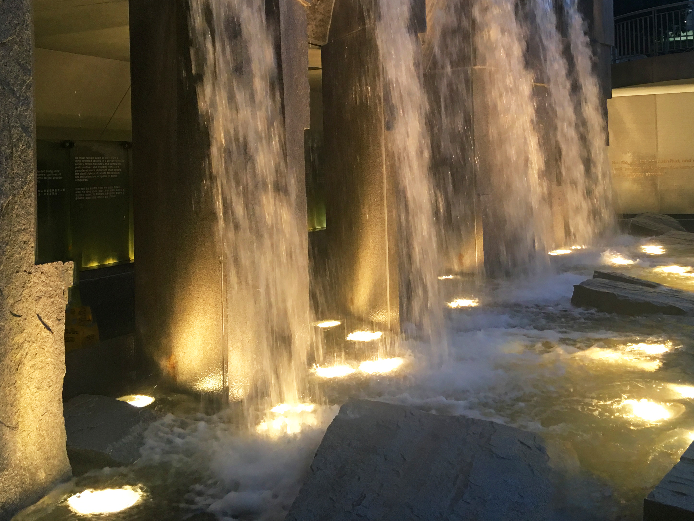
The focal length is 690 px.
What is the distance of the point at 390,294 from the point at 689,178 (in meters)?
16.8

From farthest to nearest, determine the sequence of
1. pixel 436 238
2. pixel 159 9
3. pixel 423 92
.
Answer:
pixel 436 238 > pixel 423 92 > pixel 159 9

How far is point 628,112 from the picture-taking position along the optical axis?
71.7 feet

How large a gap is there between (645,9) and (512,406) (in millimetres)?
19856

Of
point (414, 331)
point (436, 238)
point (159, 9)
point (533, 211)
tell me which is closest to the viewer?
point (159, 9)

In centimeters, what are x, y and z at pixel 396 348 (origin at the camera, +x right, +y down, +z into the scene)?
(50, 89, 698)

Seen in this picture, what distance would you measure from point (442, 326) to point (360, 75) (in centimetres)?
296

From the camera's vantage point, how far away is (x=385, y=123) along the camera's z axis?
7.53m

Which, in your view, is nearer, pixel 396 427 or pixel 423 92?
pixel 396 427

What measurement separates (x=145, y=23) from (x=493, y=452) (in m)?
4.33

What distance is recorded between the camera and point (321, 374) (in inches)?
236

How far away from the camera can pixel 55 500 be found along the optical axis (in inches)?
144

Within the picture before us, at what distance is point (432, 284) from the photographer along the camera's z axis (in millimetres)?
8871

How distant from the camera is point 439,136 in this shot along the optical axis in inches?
443

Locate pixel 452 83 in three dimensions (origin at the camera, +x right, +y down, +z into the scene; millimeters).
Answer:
(1711, -2876, 11260)

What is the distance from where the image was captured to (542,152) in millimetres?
15138

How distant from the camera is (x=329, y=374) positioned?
5.96 meters

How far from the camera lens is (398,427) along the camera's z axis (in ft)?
13.0

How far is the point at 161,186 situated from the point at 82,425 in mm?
1990

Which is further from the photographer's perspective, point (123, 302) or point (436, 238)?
point (436, 238)

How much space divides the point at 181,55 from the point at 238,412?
2.74 meters

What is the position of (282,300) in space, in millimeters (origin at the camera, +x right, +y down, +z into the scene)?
(-546, 340, 5866)

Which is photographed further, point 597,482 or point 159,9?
point 159,9
